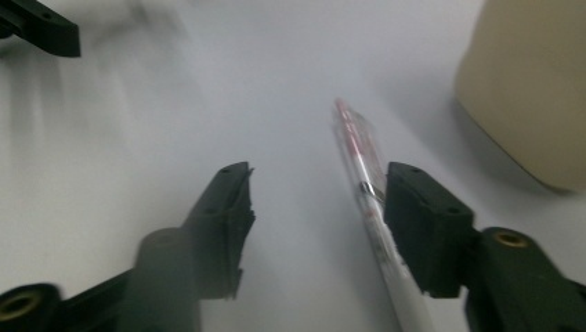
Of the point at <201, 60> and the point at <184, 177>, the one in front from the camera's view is the point at <184, 177>.
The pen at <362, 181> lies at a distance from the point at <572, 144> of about 79 mm.
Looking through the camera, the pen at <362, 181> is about 147 mm away.
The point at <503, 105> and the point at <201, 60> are 181 mm apart.
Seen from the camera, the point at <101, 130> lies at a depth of 191 mm.
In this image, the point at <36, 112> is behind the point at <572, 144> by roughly 103 mm.
